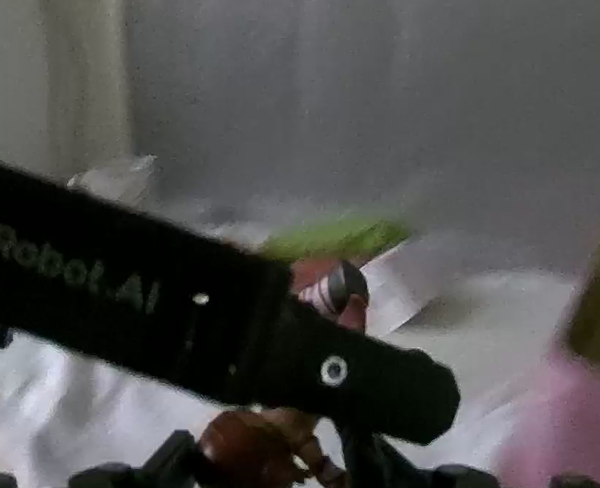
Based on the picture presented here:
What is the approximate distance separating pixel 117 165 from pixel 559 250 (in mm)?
484

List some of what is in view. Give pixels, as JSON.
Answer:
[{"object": "figurine", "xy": [262, 458]}]

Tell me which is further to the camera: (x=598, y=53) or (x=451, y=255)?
(x=451, y=255)

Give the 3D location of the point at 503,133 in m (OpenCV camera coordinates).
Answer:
(0.185, -0.105, 0.467)

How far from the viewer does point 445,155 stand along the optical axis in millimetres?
505

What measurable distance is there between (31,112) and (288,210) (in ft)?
1.55

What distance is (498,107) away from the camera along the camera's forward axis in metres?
0.47

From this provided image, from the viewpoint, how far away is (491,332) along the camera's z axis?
1.118 feet

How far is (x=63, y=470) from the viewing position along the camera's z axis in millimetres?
216

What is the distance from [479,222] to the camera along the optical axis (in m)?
0.50

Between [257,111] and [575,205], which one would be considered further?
[257,111]

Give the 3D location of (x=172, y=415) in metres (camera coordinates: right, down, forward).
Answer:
(-0.066, 0.087, 0.264)

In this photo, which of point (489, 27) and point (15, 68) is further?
point (15, 68)

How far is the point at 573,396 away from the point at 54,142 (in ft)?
2.79

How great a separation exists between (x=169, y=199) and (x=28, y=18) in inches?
15.49

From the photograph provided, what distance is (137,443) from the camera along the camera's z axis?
0.789ft

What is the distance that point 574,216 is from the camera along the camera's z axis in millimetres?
442

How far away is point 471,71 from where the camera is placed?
470 mm
